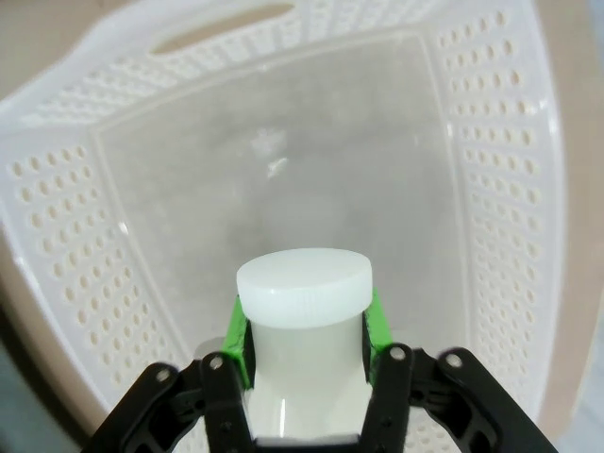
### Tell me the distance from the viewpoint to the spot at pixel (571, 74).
about 15.3 centimeters

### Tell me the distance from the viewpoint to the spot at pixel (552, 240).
about 11.0 centimeters

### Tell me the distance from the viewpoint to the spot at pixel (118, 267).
about 16.2 centimeters

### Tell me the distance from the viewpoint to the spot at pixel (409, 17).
about 13.2 centimeters

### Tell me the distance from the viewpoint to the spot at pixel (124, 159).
about 16.5 centimeters

